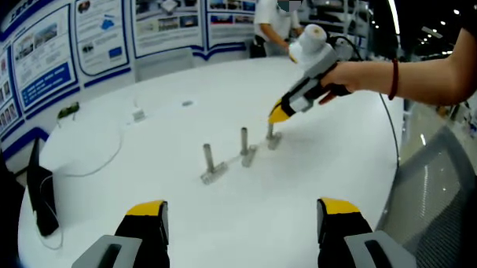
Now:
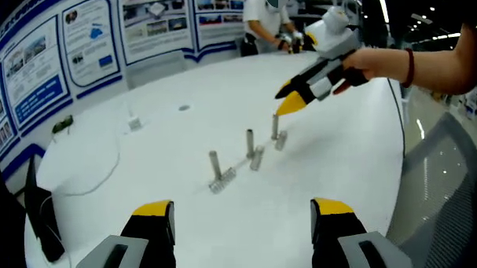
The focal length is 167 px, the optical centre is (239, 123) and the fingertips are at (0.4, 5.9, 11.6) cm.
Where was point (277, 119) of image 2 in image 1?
[271, 121]
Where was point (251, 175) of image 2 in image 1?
[242, 171]
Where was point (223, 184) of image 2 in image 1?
[214, 177]
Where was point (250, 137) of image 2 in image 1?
[244, 135]
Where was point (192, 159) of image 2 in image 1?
[188, 153]
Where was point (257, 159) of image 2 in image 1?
[249, 157]
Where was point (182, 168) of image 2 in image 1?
[179, 160]
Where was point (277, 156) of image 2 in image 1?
[270, 155]
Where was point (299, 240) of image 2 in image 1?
[295, 238]
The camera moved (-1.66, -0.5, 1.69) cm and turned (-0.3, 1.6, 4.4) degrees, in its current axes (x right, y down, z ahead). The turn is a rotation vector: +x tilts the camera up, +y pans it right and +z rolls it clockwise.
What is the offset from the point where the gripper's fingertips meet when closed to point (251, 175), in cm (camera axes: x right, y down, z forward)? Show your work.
Same point in image 1: (242, 171)
Lens distortion: small
Corrected for the turn = (242, 171) rotated by (0.3, -1.6, -4.4) degrees = (241, 170)
Shift in x = 241 - 251 = -10 px
Pixels from centre = 241 - 239 = 2 px
Depth = (focal length * move right - pixels from centre * move ahead) / shift = (167 * (-1.66) - 2 * 1.69) / (-10) = (-277.22 - 3.38) / (-10) = -280.6 / (-10) = 28.1 cm
Right of the camera ~ 2.0 cm
Down from the camera ~ 9.0 cm
Offset = (right, down, depth) - fingertips = (2.0, 9.0, 28.1) - (0.4, 5.9, 11.6) = (1.6, 3.1, 16.5) cm
If I closed now, would that point be between the fingertips? no
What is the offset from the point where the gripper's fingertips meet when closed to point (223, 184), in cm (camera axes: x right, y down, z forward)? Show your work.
Same point in image 1: (214, 177)
Lens distortion: too large to triangulate
Estimated depth ~ 25.8 cm
Right of the camera ~ -2.7 cm
Down from the camera ~ 10.0 cm
Offset = (right, down, depth) - fingertips = (-2.7, 10.0, 25.8) - (0.4, 5.9, 11.6) = (-3.1, 4.1, 14.2) cm
If I closed now, would that point be between the fingertips? no
